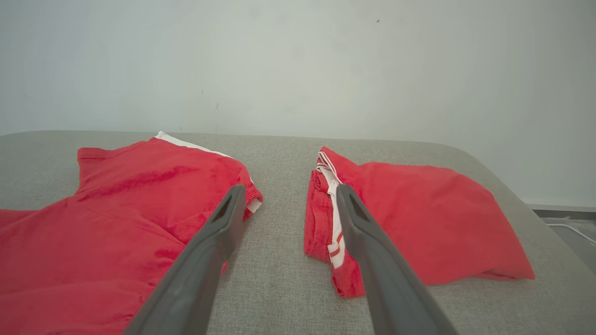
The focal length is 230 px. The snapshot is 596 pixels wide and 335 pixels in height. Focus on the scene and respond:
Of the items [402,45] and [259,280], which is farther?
[402,45]

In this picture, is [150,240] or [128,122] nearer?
[150,240]

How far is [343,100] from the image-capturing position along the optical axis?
55.9cm

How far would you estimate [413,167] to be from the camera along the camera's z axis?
12.17 inches

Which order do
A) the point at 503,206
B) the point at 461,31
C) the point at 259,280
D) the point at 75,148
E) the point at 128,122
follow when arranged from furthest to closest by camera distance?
1. the point at 128,122
2. the point at 461,31
3. the point at 75,148
4. the point at 503,206
5. the point at 259,280

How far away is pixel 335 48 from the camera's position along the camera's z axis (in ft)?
1.631

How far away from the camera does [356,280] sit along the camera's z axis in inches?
7.21

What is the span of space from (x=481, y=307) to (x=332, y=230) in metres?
0.140

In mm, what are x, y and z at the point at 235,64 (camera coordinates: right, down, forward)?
(-141, -238, 526)

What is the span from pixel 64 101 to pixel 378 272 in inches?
34.32

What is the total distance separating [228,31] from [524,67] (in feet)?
2.208

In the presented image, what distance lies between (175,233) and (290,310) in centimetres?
12.5

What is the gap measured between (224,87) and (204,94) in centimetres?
5.7

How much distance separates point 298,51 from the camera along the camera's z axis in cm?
50.5

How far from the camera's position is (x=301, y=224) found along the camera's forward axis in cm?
24.8

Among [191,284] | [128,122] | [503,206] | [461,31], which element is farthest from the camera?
[128,122]

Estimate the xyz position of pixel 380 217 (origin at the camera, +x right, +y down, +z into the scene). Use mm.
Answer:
(83, 51, 224)

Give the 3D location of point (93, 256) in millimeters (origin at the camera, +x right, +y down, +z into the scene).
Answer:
(-188, 83, 204)

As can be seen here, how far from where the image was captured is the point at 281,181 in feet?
1.007

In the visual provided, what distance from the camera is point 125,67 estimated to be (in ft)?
1.780

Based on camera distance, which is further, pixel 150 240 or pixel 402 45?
pixel 402 45

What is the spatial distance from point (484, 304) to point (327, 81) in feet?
1.582

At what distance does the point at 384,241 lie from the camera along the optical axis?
0.073 meters
